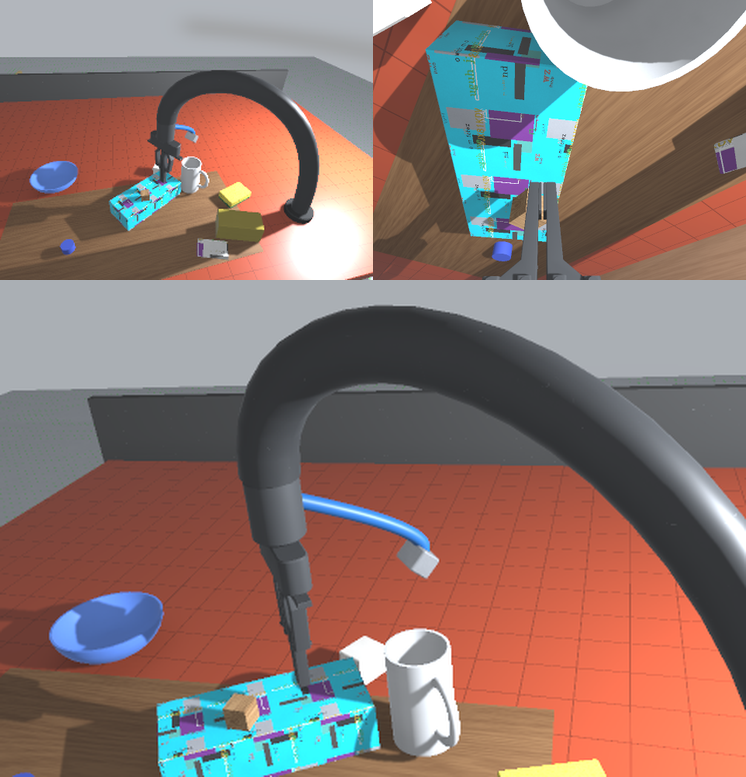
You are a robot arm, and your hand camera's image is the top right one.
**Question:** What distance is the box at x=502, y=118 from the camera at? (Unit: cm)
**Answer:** 15.4 centimeters

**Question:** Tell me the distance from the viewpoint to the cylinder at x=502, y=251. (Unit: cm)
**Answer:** 37.4 centimeters

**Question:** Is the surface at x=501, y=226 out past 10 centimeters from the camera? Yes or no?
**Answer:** yes

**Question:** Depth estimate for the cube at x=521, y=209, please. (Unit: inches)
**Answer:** 7.5 inches

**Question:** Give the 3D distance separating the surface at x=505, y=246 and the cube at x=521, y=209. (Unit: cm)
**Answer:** 23.4 centimeters

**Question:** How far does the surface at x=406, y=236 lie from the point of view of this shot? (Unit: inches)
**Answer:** 14.9 inches

